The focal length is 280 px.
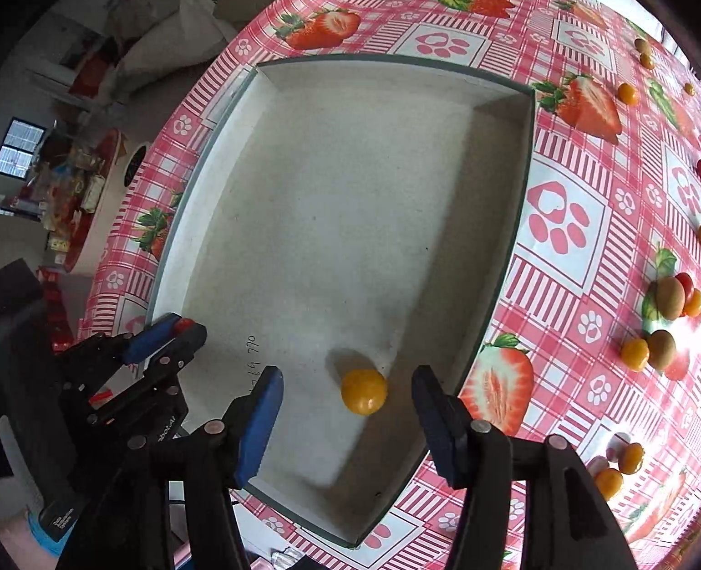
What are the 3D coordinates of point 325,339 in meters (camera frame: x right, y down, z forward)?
(-0.014, 0.032, 0.161)

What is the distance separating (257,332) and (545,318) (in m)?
0.178

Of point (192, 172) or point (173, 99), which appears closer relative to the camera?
point (192, 172)

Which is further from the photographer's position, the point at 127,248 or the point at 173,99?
the point at 173,99

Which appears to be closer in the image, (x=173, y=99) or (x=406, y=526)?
(x=406, y=526)

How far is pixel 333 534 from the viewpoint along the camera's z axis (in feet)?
0.384

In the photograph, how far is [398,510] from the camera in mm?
138

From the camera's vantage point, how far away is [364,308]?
6.17 inches

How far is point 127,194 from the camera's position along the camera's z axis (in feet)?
0.549

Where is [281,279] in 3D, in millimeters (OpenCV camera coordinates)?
(-44, -4, 175)

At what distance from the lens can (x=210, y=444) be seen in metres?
0.064

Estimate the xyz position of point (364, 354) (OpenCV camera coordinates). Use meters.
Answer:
(0.008, 0.039, 0.154)

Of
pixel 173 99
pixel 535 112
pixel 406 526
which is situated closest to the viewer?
pixel 535 112

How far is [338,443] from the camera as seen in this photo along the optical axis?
0.152 metres

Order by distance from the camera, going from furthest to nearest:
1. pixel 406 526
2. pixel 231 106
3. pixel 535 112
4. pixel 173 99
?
pixel 173 99 → pixel 231 106 → pixel 406 526 → pixel 535 112

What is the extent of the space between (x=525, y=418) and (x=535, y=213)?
11.9 cm

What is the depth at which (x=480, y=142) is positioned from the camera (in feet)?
0.482

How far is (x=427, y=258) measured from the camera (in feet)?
0.491

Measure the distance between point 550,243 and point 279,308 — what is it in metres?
0.170

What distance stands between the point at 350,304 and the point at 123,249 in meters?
0.211

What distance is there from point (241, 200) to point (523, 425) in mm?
243

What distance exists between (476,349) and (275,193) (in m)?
0.159

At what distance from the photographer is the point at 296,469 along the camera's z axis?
0.519 ft
